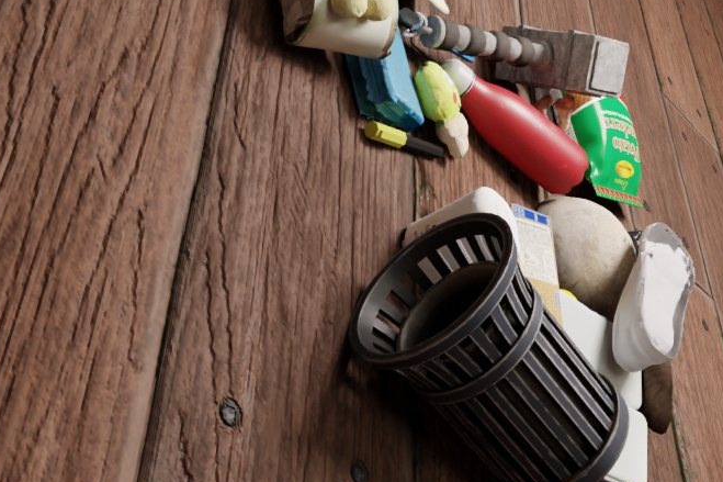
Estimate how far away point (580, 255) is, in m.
1.254
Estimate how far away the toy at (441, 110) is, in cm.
115.0
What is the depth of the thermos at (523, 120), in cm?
125.8
